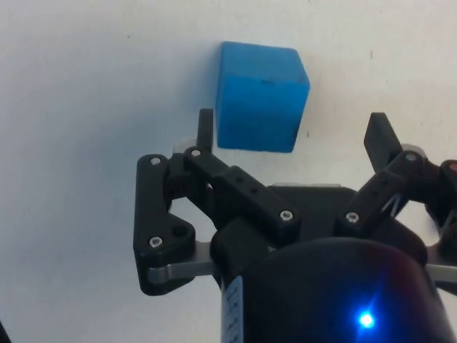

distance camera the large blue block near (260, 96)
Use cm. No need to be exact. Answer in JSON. {"result_cm": 25}
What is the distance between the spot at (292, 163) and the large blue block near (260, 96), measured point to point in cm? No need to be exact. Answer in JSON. {"result_cm": 11}
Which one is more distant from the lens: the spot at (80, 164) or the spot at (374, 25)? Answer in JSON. {"result": "spot at (80, 164)"}
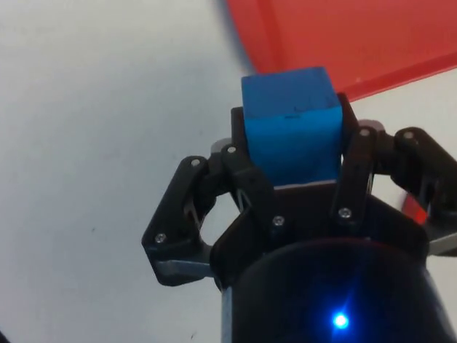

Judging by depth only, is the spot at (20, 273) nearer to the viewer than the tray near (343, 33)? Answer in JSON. {"result": false}
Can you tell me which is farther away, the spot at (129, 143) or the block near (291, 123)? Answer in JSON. {"result": "spot at (129, 143)"}
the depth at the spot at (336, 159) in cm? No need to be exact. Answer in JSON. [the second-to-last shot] {"result_cm": 35}
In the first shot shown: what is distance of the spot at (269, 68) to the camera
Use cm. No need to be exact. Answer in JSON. {"result_cm": 26}
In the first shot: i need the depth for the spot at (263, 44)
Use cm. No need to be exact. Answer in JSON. {"result_cm": 29}
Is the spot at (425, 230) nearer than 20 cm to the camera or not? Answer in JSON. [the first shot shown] {"result": false}
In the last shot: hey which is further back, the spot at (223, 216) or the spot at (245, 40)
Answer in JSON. {"result": "spot at (223, 216)"}
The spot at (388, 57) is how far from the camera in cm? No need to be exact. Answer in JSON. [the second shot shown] {"result_cm": 41}
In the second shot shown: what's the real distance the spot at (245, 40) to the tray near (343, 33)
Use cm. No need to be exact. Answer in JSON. {"result_cm": 9}
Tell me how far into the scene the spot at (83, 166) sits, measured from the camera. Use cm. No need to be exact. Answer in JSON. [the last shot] {"result_cm": 45}
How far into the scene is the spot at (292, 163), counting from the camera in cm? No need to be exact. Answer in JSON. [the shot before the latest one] {"result_cm": 35}
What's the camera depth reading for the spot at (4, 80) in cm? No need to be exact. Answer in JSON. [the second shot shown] {"result_cm": 39}
